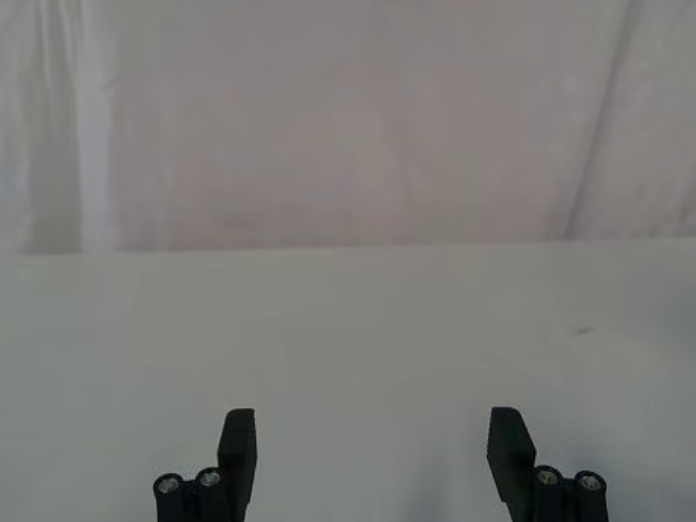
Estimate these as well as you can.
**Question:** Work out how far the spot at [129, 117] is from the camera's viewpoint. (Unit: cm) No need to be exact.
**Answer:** 55cm from the camera.

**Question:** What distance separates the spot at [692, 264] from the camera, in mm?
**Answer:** It's about 586mm away.

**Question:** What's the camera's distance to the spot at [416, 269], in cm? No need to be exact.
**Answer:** Somewhere near 55cm.

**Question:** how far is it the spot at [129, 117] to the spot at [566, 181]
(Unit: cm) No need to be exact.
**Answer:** 45cm or so.

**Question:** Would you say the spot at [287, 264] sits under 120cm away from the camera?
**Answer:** Yes

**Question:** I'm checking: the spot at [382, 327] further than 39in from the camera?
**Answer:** No

